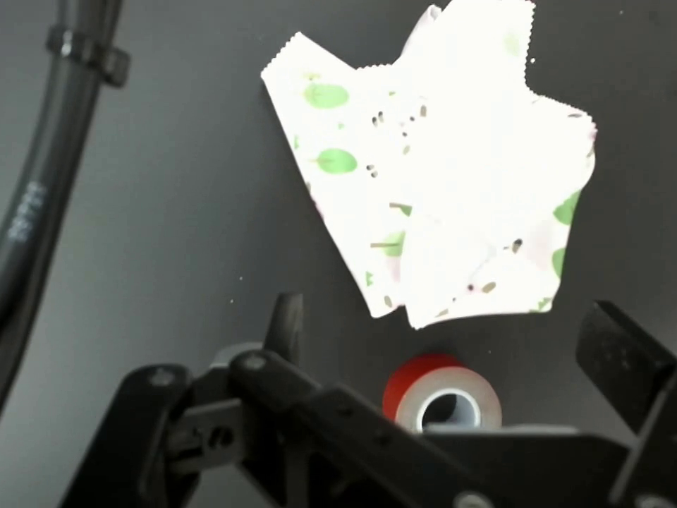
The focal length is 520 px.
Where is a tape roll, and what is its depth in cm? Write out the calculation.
Position in the image: (439, 396)
Edge pixels: (384, 395), (494, 390)
Apparent span = sqrt((494 - 384)**2 + (395 - 390)**2) = 110 px
Physical span ~ 5.3 cm
Distance from the camera = focal length * physical span / apparent span = 520 * 5.3 / 110 = 25.1 cm
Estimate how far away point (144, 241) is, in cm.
23.5
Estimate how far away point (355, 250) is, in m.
0.24
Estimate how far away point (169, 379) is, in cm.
10.6
